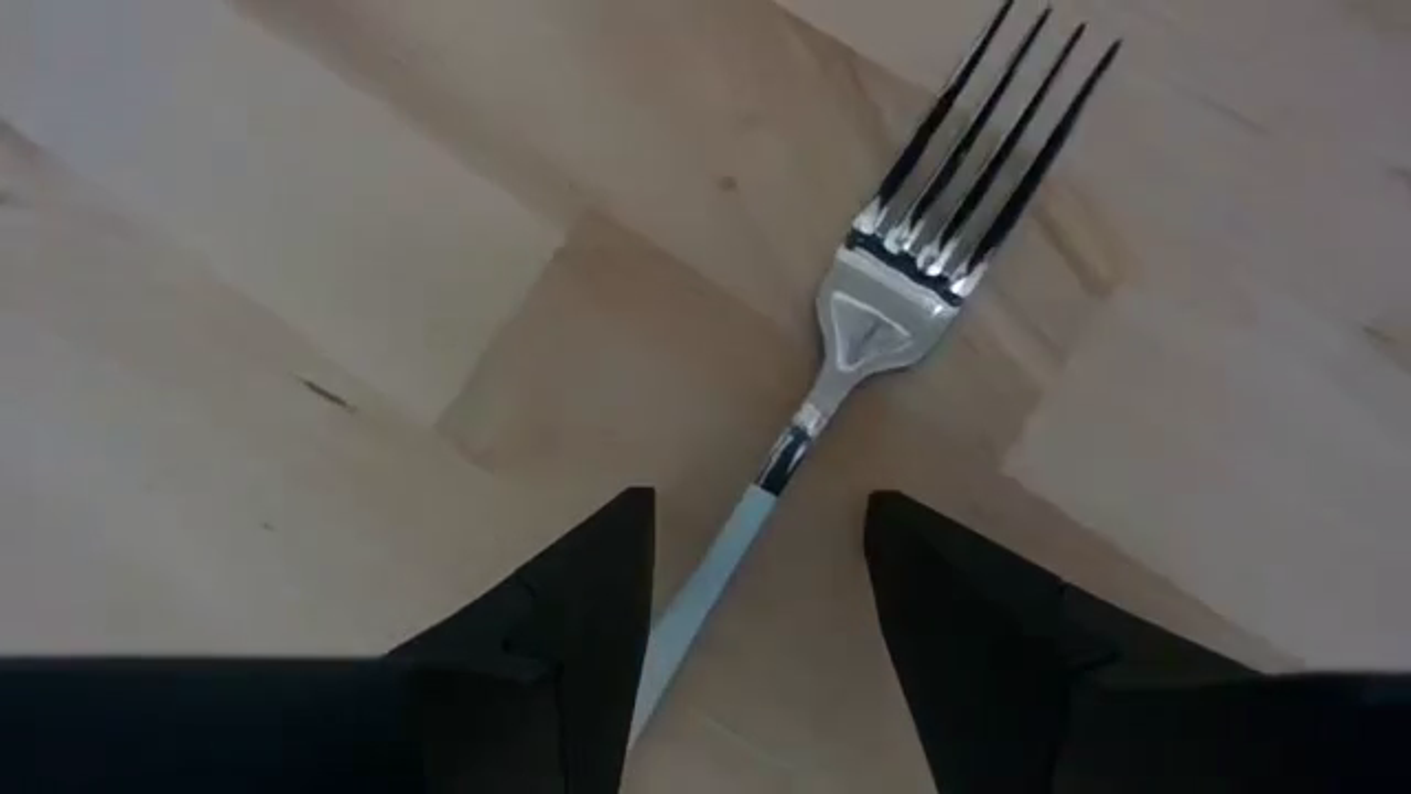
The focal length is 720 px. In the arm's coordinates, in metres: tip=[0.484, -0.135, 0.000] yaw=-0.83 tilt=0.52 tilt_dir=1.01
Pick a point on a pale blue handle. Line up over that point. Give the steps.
Pale blue handle: at (684, 618)
Going straight down, the gripper lands at: (776, 528)
Offset right in the image: about -0.014 m
Offset up in the image: about -0.013 m
Image right, in the arm's axes = (cos(yaw), sin(yaw)) = (cos(-0.83), sin(-0.83)) = (0.675, -0.738)
Image up, in the arm's axes = (-sin(yaw), cos(yaw)) = (0.738, 0.675)
Move = offset right * image right + offset up * image up = -0.014 * (0.675, -0.738) + (-0.013) * (0.738, 0.675) = (-0.019, 0.002) m
New position = tip + move = (0.484, -0.135) + (-0.019, 0.002) = (0.465, -0.133) m
Distance to move = sqrt((-0.019)^2 + 0.002^2) = 0.019 m
Already lined up (within 0.02 m)? 0.019 < 0.02, so yes
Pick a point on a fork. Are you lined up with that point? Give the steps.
Fork: at (918, 245)
Going straight down, the gripper lands at: (776, 528)
Offset right in the image: about 0.023 m
Offset up in the image: about 0.043 m
Image right, in the arm's axes = (cos(yaw), sin(yaw)) = (cos(-0.83), sin(-0.83)) = (0.675, -0.738)
Image up, in the arm's axes = (-sin(yaw), cos(yaw)) = (0.738, 0.675)
Move = offset right * image right + offset up * image up = 0.023 * (0.675, -0.738) + 0.043 * (0.738, 0.675) = (0.047, 0.012) m
New position = tip + move = (0.484, -0.135) + (0.047, 0.012) = (0.531, -0.123) m
Distance to move = sqrt(0.047^2 + 0.012^2) = 0.049 m
Lined up (within 0.02 m)? 0.049 >= 0.02, so no
